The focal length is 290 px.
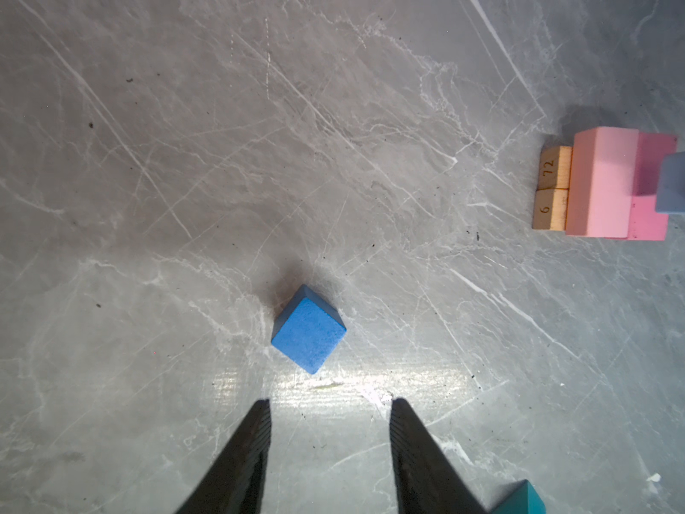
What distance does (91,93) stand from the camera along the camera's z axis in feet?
0.481

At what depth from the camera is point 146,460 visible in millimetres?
173

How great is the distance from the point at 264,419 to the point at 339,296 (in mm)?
103

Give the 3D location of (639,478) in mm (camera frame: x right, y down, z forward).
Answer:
(242, 169, 248)

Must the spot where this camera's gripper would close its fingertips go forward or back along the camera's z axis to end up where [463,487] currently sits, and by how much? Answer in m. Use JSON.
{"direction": "back", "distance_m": 0.032}

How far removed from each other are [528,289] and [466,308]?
0.158ft

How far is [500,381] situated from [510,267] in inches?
3.05

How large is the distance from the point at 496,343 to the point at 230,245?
0.625ft

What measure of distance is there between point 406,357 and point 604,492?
0.208 m

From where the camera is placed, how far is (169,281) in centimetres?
16.4

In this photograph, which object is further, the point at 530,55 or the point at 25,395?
the point at 530,55

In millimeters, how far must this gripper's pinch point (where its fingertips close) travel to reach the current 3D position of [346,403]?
107

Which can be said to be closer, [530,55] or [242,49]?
[242,49]

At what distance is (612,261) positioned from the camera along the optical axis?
8.65 inches

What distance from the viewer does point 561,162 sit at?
0.187m

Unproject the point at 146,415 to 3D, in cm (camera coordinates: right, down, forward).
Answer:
(-11.8, 8.9, 17.0)

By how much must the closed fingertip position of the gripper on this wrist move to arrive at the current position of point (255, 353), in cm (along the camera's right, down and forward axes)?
(-5.0, 0.6, 8.3)

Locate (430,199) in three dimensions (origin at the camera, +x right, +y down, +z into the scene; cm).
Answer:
(5.6, -3.5, 18.8)

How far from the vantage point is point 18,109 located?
14.1 centimetres

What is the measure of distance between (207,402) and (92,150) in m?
0.150

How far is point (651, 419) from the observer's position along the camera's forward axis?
24.3 centimetres

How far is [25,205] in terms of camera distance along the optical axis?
14.7 cm

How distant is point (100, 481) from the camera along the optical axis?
0.557 feet

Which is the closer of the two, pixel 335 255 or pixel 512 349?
pixel 335 255

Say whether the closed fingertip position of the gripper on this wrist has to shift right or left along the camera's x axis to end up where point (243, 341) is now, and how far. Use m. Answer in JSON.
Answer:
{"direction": "left", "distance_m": 0.057}
